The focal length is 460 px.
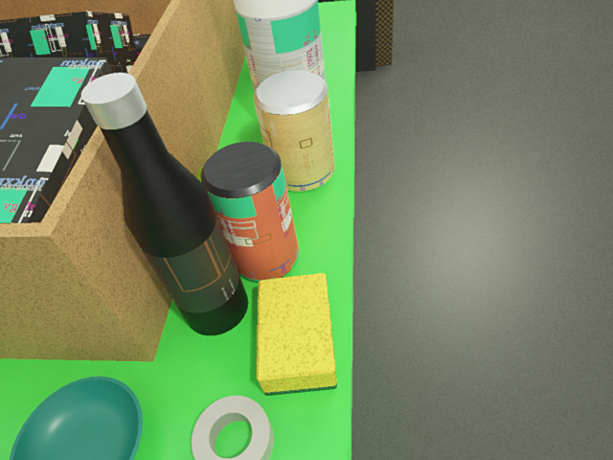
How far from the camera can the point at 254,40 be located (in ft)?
1.593

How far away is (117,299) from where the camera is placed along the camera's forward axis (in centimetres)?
34.5

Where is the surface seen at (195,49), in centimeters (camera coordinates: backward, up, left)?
(-51.5, 20.1, 12.3)

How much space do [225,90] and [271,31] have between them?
0.554ft

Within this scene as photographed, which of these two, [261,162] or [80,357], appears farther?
[80,357]

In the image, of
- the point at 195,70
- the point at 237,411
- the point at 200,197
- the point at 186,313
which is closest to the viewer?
the point at 200,197

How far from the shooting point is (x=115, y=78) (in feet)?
0.861

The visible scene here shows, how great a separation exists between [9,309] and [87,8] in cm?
61.9

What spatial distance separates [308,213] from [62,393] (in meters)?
0.276

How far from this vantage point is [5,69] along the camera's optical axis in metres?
0.428

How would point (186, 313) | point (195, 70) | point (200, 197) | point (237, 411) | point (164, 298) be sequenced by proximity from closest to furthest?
1. point (200, 197)
2. point (237, 411)
3. point (186, 313)
4. point (164, 298)
5. point (195, 70)

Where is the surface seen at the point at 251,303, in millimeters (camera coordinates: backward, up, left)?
(-428, -68, 51)

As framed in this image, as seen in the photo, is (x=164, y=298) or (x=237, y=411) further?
(x=164, y=298)

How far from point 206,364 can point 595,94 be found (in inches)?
74.13

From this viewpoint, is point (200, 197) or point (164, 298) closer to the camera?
point (200, 197)

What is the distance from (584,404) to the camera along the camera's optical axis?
1.031 metres

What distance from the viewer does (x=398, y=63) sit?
2025 mm

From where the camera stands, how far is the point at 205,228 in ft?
1.068

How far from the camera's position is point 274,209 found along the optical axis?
14.81 inches

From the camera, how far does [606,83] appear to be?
176.8 cm

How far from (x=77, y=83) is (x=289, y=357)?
11.89 inches

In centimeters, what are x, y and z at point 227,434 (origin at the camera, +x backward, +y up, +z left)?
(-35.4, -15.6, 6.0)

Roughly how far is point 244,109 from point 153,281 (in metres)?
0.315
